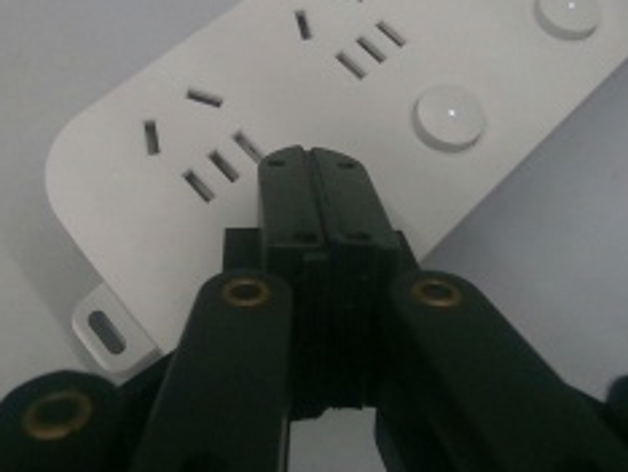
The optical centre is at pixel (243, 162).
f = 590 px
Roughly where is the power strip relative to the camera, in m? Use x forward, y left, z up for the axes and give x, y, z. 0.127, -0.039, 0.025
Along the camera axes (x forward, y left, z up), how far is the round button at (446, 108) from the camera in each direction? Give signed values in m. 0.119, -0.042, 0.011
